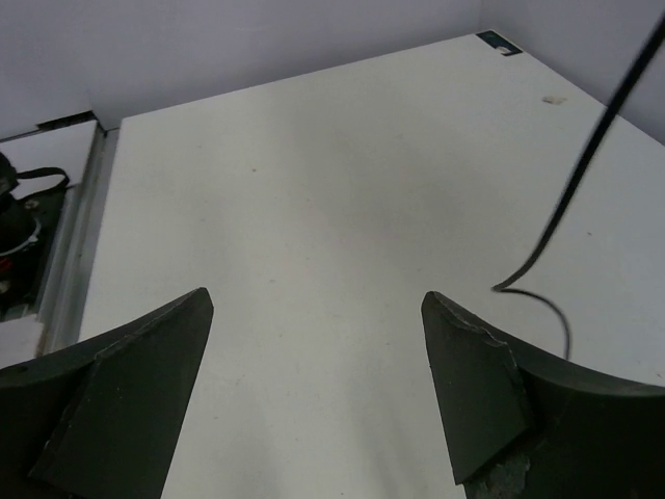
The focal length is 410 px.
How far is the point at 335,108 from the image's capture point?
2.102ft

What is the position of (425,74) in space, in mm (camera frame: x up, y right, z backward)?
(303, 155, -677)

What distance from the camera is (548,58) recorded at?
63.7 centimetres

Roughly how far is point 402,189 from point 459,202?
0.069 m

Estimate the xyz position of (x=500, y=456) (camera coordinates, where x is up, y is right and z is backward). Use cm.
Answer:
(-4.3, 3.6, -8.6)

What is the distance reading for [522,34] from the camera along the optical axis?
68.0 centimetres

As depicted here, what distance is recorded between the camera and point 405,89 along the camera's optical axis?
652mm

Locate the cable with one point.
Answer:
(564, 200)

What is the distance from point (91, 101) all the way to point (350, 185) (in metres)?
0.515

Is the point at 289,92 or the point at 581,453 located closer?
the point at 581,453

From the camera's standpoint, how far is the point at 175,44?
675 millimetres

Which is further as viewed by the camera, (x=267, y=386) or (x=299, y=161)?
(x=299, y=161)

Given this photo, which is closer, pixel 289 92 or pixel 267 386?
pixel 267 386

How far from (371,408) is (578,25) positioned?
0.593 metres

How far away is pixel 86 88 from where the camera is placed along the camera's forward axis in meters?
0.687

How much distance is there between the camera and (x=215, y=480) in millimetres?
305

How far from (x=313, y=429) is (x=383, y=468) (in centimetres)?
6.1

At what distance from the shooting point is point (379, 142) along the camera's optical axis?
0.565 metres
